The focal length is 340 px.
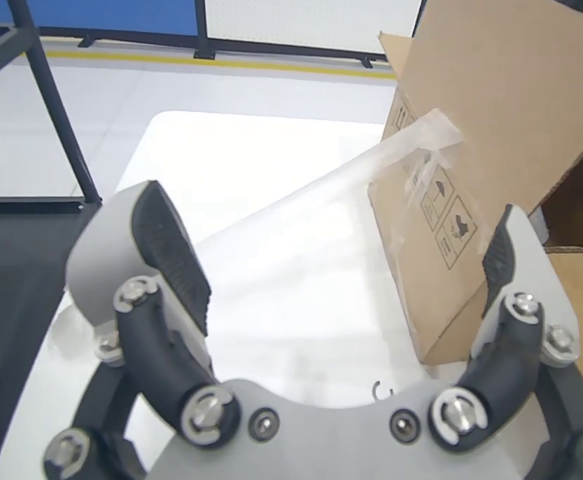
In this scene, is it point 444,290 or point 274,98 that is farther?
point 274,98

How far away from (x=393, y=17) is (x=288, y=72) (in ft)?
2.94

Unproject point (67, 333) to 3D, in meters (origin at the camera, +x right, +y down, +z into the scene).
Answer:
(-0.186, 0.077, 0.307)

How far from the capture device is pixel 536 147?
15.3 centimetres

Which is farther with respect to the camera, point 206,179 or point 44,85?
point 44,85

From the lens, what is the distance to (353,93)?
213.8cm

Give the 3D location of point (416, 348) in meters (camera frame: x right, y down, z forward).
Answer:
(0.113, 0.099, 0.308)

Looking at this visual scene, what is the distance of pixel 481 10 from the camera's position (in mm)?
188

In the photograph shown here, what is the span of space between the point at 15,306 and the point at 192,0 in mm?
2174

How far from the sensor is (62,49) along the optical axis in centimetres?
215.5

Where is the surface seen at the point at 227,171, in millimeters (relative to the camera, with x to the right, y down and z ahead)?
(-88, -94, 463)

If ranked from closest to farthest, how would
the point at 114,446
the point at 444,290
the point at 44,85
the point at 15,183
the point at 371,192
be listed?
the point at 114,446 → the point at 444,290 → the point at 371,192 → the point at 44,85 → the point at 15,183

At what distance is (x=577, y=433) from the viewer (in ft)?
0.20

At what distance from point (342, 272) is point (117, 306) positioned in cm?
30.2

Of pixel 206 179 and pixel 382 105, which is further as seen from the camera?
pixel 382 105

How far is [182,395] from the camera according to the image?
0.07 m

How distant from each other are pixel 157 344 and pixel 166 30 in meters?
2.63

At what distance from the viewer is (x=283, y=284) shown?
354 mm

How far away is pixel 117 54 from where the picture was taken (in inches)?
85.86

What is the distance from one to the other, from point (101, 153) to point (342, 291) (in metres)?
1.54

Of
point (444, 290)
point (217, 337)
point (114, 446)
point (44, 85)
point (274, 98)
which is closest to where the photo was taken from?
point (114, 446)

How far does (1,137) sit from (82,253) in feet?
6.44

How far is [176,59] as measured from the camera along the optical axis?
221.2 cm
